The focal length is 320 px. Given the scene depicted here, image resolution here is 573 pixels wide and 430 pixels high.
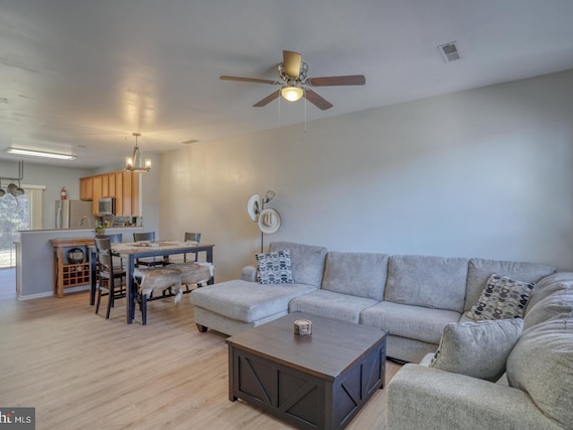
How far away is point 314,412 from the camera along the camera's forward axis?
2.01m

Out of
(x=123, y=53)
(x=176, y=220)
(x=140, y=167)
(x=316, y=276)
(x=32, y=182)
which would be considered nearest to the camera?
(x=123, y=53)

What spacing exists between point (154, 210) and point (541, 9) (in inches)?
270

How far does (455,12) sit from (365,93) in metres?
1.45

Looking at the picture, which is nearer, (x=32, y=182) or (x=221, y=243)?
(x=221, y=243)

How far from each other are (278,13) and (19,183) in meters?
8.57

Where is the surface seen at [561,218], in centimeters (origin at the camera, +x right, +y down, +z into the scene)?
(254, 3, 295)

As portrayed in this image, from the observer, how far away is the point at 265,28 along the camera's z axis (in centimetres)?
224

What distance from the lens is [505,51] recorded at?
102 inches

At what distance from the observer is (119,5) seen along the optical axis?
1976 millimetres

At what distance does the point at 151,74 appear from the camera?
2965 mm

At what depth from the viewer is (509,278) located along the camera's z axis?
282 centimetres

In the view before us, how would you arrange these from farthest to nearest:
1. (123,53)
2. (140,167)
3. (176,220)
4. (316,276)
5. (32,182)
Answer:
(32,182) > (176,220) > (140,167) > (316,276) > (123,53)

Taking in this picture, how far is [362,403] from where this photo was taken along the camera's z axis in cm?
227

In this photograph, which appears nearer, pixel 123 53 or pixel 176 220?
pixel 123 53

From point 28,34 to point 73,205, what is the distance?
6865 millimetres

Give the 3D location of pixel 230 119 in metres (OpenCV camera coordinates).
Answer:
(-0.79, -1.34, 4.50)

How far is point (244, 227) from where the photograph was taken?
543cm

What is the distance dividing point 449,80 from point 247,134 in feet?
10.4

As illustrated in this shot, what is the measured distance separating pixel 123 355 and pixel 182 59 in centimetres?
281

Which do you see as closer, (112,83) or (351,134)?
(112,83)

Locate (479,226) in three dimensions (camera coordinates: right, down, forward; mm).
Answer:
(2017, 115, 3340)

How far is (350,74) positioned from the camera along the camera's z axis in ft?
9.74
